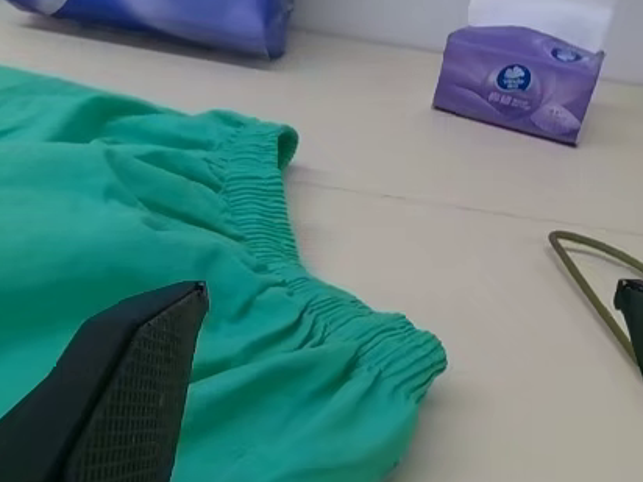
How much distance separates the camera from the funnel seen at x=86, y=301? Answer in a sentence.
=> I don't see a funnel.
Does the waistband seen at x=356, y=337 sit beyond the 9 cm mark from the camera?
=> Yes
